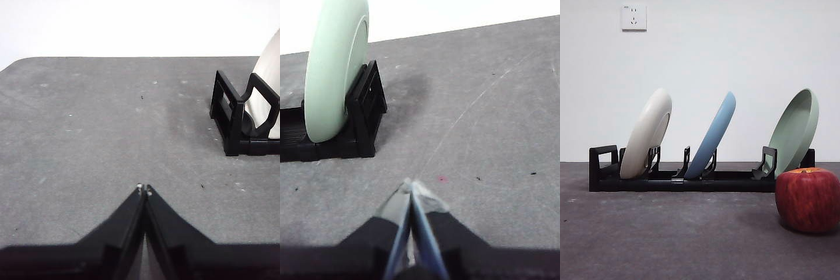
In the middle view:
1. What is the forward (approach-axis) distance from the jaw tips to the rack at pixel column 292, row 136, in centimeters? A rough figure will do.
28 cm
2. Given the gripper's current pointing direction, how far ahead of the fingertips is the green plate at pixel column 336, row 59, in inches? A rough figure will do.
7 in
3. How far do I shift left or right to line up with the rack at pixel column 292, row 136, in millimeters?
left by 167 mm
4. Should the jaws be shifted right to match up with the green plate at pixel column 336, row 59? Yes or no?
no
